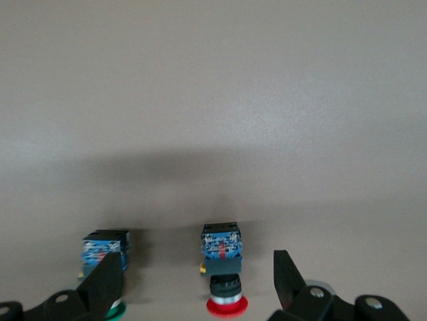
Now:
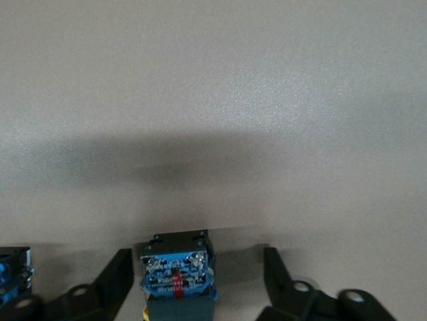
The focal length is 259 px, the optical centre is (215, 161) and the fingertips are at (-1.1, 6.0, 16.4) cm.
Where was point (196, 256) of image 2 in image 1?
[232, 235]
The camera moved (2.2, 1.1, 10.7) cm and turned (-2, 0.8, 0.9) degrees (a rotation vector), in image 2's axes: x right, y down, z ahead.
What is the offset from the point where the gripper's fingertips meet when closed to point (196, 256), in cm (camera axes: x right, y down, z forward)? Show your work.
In image 1: (232, 235)
Lens distortion: small
Corrected for the turn = (232, 235) rotated by (2, -0.8, -0.9) degrees = (229, 225)
Shift in x = 229 − 196 = 33 px
Pixels from centre = 229 − 215 = 14 px
Depth = (focal length × move right − pixels from centre × move ahead) ÷ shift = (259 × 2.2 − 14 × 10.7) ÷ 33 = (569.8 − 149.8) ÷ 33 = 420 ÷ 33 = 12.7 cm
Right of the camera = (x − centre x) × depth ÷ focal length = (196 − 215) × 12.7 ÷ 259 = -0.9 cm
Down from the camera = (y − centre y) × depth ÷ focal length = (256 − 161) × 12.7 ÷ 259 = 4.7 cm
Offset = (right, down, depth) − fingertips = (-0.9, 4.7, 12.7) − (-1.1, 6.0, 16.4) = (0.2, -1.3, -3.7) cm
Between the fingers? maybe
